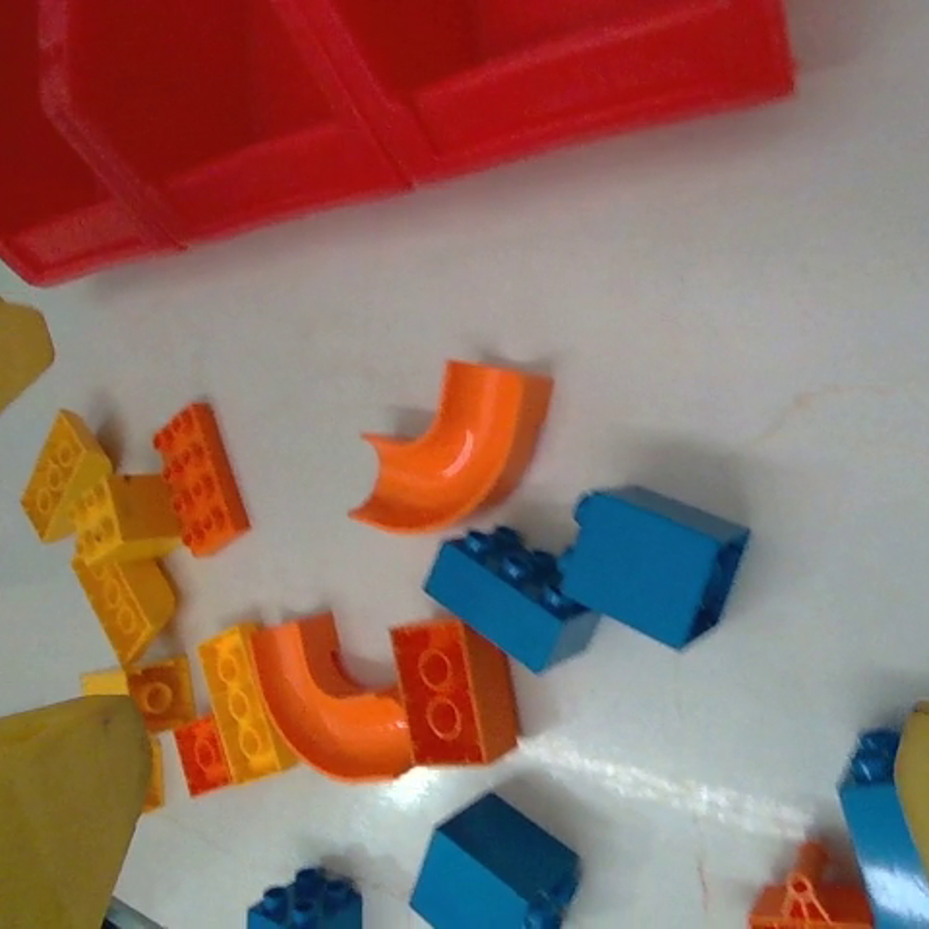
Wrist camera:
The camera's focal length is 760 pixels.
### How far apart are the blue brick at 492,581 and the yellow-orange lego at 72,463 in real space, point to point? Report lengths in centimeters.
roughly 25.6 centimeters

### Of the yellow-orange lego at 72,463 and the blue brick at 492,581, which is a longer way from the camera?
the yellow-orange lego

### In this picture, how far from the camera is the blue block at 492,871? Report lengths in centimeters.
roughly 23.0 centimeters

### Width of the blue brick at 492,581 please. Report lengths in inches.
roughly 1.3 inches

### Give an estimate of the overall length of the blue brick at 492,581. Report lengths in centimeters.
roughly 5.4 centimeters

